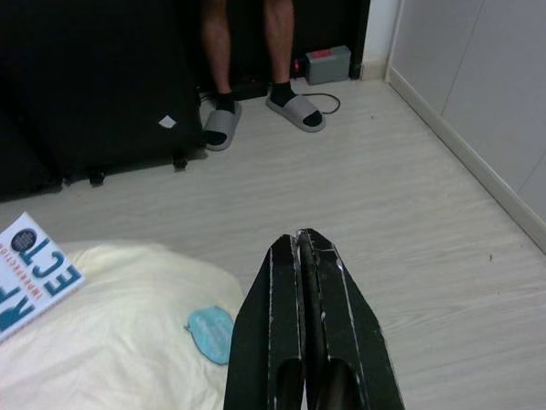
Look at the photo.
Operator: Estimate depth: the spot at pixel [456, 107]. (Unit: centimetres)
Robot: Estimated at 116.6 cm.
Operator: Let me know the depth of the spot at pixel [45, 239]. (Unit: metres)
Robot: Close to 0.481 m.
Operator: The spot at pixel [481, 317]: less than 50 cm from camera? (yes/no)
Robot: no
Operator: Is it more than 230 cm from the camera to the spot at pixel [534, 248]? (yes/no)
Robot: no
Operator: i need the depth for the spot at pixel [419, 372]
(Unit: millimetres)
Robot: Looks like 794 mm.
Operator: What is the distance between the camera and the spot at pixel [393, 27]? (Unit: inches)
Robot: About 55.9 in.
